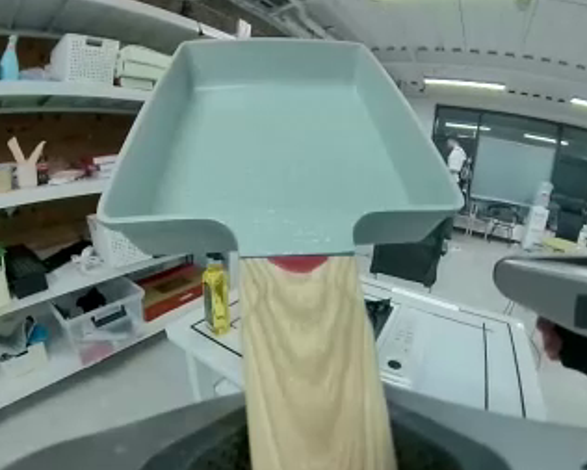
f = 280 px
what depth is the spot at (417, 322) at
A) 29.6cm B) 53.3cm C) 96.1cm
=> B) 53.3cm
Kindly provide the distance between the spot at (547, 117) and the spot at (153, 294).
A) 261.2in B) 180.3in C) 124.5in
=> A) 261.2in
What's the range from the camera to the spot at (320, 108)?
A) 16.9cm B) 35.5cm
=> A) 16.9cm
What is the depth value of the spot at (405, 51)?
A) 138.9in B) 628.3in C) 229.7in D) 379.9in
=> A) 138.9in
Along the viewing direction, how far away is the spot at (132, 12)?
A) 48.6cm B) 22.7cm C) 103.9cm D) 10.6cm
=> C) 103.9cm
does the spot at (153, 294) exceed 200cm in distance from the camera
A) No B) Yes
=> A) No
